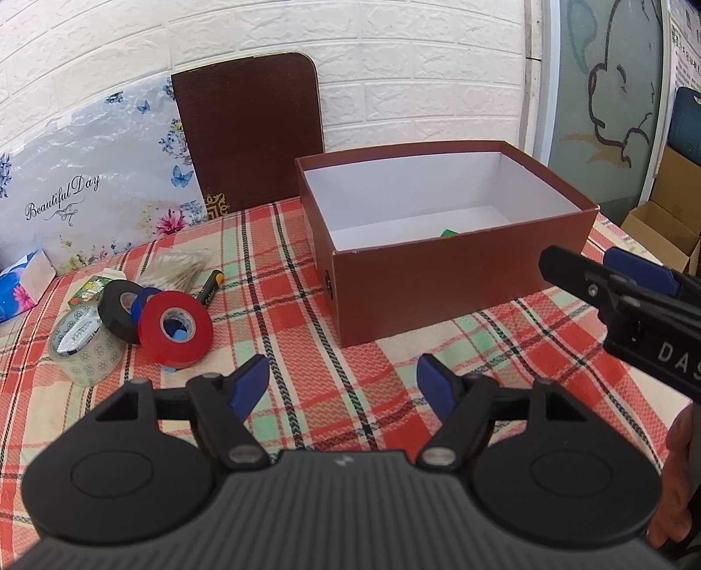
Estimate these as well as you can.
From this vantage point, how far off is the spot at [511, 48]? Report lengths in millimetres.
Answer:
~486 millimetres
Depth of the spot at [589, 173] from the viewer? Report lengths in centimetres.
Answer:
~75.2 centimetres
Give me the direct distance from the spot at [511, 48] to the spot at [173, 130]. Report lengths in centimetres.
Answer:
~66.7 centimetres
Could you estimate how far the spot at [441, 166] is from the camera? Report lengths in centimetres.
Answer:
~38.5 centimetres
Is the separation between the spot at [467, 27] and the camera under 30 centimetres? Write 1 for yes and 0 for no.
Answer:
0
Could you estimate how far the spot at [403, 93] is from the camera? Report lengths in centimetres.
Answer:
~50.0 centimetres
